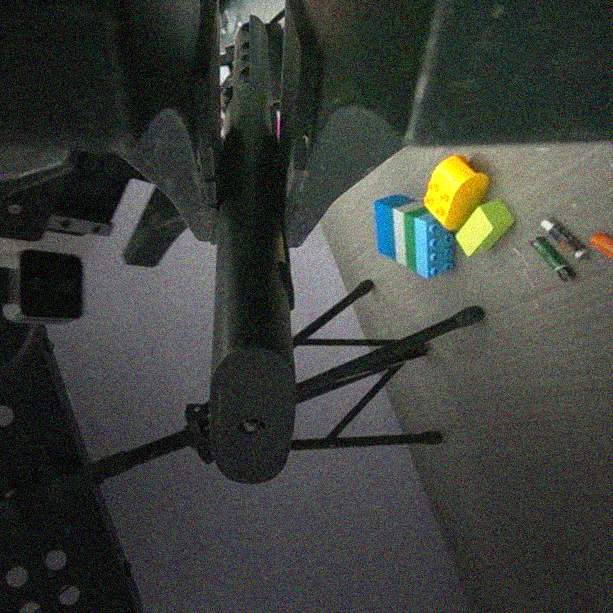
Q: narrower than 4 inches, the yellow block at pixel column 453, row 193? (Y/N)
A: Y
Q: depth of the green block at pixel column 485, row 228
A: The camera is 19.0 inches from the green block at pixel column 485, row 228.
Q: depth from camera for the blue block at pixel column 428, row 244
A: Roughly 22.0 inches from the viewpoint.
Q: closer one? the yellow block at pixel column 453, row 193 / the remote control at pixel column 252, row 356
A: The nearer one is the remote control.
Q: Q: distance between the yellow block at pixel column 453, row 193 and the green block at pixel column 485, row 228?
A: Looks like 1.6 inches.
